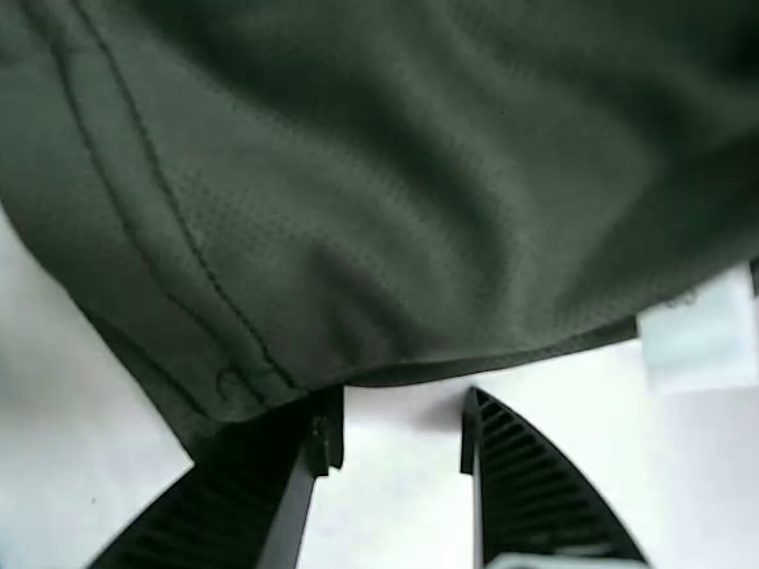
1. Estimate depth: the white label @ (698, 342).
11.3 centimeters
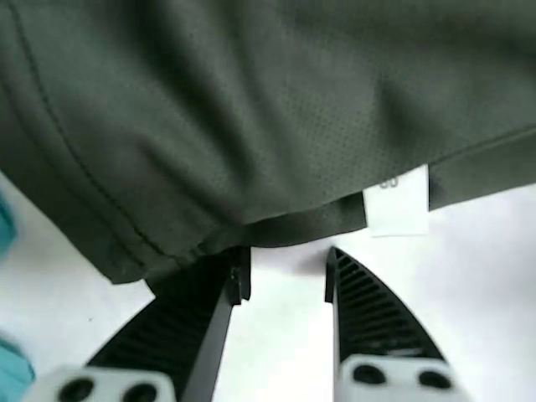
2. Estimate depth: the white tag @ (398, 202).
10.7 centimeters
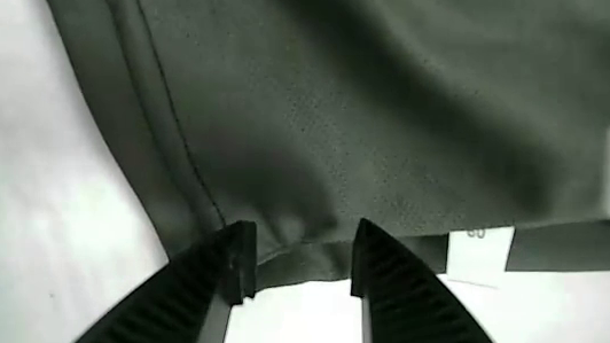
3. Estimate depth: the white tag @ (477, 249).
15.7 centimeters
